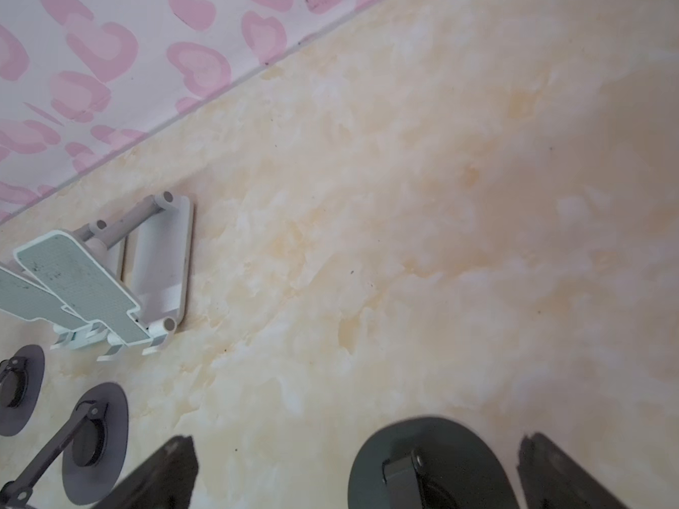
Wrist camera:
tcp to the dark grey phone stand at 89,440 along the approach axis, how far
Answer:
about 12.2 cm
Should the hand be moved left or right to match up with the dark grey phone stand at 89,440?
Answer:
left
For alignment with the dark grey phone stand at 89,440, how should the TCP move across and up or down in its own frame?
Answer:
20.8 cm to the left, 15.3 cm down
